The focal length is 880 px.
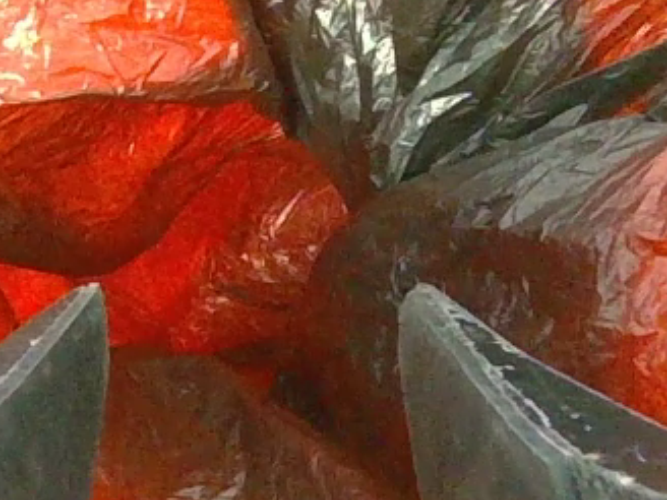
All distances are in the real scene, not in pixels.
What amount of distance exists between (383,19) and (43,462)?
18.2 cm

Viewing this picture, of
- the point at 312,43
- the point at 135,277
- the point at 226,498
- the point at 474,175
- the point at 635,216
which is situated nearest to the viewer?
the point at 635,216

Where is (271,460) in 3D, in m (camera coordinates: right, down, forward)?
(-0.015, 0.050, 0.216)

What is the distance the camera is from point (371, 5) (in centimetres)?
25.4

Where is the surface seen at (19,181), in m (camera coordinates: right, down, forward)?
(-0.096, -0.021, 0.260)

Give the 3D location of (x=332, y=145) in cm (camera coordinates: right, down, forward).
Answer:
(-0.1, -3.4, 28.2)

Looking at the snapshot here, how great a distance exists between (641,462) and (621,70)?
0.099m

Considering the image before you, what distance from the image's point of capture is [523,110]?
19.3 centimetres

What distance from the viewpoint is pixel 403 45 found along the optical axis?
0.701 feet

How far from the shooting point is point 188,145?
344 mm

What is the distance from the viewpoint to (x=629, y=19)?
181 millimetres

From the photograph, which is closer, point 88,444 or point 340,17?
point 88,444

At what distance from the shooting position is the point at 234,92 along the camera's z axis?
25.2 centimetres

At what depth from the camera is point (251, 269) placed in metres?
0.440

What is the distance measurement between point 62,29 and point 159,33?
2.7 centimetres

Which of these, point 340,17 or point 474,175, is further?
point 340,17

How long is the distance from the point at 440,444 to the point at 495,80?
0.338 feet

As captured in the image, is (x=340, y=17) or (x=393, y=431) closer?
(x=393, y=431)

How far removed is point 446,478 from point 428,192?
0.081 m

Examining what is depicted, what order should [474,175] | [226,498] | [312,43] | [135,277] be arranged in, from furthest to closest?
[135,277], [312,43], [226,498], [474,175]

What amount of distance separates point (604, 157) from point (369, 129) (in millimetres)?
126

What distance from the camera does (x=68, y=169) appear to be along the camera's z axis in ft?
0.944

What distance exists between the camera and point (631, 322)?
12.8 cm
